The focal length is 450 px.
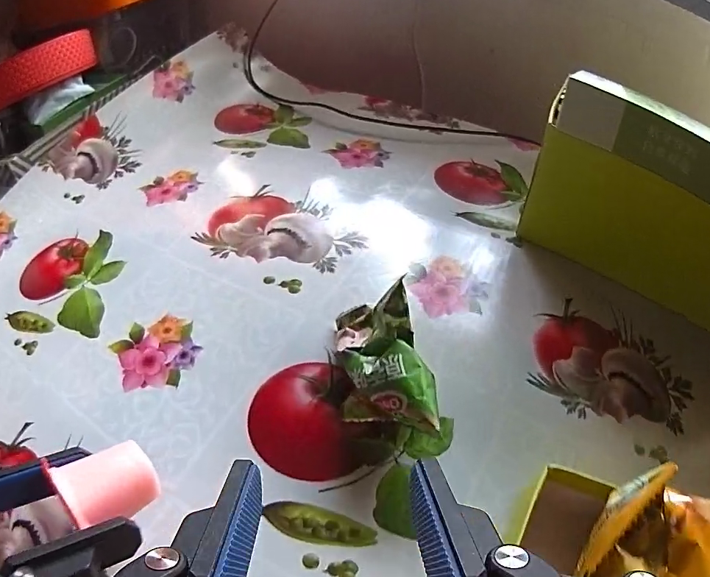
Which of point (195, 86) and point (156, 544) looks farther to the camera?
point (195, 86)

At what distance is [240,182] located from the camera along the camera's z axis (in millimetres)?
369

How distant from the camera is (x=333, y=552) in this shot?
175mm

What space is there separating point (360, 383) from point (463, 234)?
0.169m

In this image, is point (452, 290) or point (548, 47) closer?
point (452, 290)

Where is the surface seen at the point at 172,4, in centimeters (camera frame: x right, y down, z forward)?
(-26.9, -45.3, 56.0)

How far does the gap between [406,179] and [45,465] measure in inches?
12.92

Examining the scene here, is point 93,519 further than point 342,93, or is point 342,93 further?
point 342,93

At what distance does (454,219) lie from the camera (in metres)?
0.338

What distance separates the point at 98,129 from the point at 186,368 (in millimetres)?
310

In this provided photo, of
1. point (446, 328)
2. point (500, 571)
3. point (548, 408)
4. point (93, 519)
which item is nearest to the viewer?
point (500, 571)

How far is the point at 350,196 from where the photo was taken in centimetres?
35.4

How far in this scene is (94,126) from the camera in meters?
0.390

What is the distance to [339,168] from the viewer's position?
1.258 ft

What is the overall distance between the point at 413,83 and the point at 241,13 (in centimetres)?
28.2

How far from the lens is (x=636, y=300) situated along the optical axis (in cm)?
28.7

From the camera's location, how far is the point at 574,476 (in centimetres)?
16.6

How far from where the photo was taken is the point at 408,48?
0.542 meters

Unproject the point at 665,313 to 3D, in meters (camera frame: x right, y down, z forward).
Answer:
(0.231, 0.010, 0.279)

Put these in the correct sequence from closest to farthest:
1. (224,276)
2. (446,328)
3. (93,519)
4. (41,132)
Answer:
1. (93,519)
2. (446,328)
3. (224,276)
4. (41,132)

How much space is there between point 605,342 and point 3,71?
0.644 metres

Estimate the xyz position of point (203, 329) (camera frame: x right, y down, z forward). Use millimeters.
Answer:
(-91, 23, 261)

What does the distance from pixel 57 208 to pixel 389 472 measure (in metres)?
0.373
